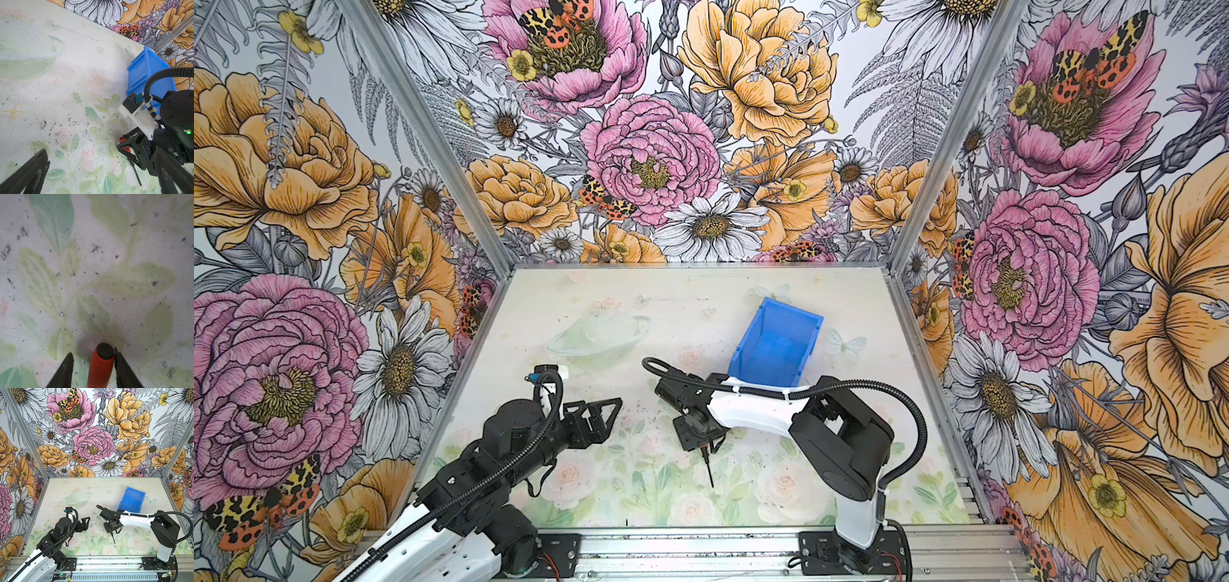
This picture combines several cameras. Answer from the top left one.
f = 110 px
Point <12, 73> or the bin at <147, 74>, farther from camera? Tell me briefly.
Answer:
The bin at <147, 74>, I'd say.
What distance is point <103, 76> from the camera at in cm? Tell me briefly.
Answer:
Close to 40 cm.
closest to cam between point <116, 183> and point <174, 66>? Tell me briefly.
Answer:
The nearer one is point <116, 183>.
